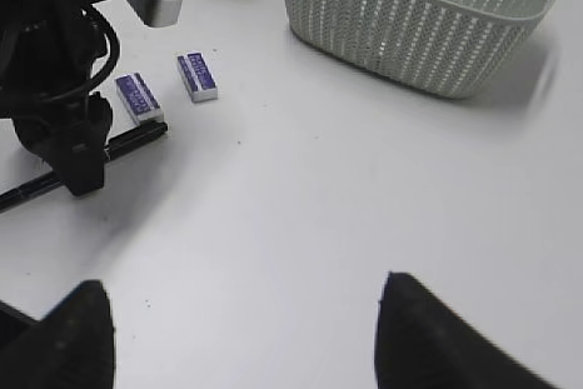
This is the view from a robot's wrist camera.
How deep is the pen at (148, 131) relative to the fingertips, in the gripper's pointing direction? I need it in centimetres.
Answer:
31.9
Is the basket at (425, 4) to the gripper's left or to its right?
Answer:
right
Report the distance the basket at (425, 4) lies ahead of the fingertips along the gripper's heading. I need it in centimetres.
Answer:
34.1
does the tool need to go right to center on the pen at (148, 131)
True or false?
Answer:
False
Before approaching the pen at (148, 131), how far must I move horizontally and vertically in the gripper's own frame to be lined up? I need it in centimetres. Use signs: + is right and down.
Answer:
-6.6, 6.5
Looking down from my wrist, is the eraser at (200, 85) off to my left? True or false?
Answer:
True
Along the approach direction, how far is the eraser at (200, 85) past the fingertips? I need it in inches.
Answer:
14.3
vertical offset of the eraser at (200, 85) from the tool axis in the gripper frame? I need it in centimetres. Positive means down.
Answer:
4.3
